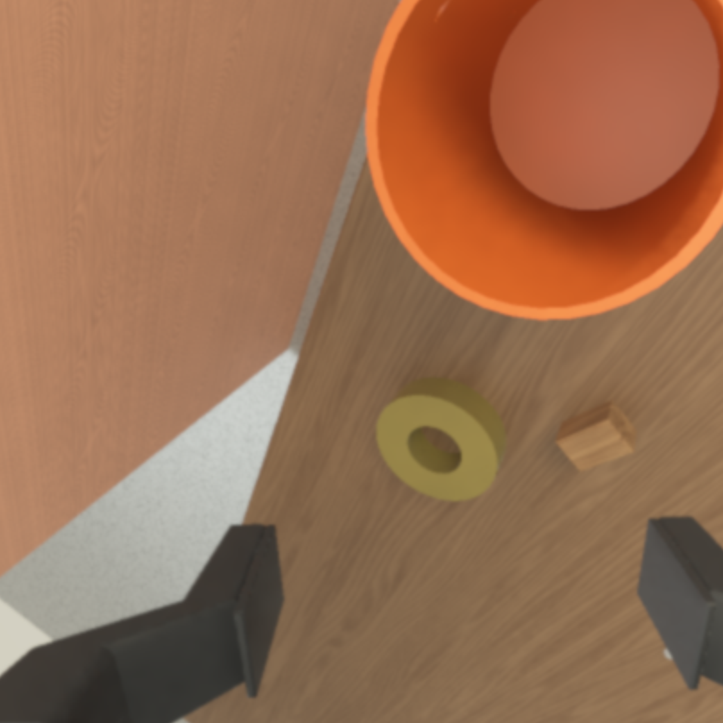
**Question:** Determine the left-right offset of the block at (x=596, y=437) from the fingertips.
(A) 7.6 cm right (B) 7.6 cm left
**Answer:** A

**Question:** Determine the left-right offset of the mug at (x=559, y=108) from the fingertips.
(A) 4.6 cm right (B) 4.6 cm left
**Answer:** A

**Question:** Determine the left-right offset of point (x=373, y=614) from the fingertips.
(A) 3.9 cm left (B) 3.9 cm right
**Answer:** A

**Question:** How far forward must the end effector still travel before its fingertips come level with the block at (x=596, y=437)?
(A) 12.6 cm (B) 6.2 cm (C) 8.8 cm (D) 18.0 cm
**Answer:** A

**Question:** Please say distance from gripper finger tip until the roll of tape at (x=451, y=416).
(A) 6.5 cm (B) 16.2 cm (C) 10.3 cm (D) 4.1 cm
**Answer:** B

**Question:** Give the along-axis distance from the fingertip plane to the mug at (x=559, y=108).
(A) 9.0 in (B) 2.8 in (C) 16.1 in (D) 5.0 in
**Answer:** D

